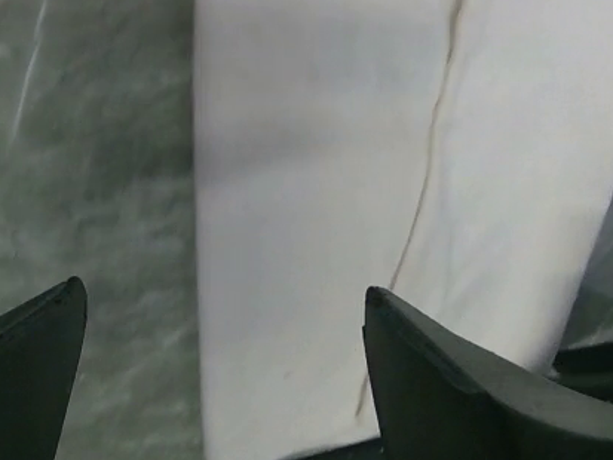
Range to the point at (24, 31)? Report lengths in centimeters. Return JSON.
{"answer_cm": 18.1}
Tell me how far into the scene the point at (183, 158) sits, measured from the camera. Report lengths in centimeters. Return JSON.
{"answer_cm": 22.4}
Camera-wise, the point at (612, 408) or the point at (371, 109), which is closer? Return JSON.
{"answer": "point at (612, 408)"}
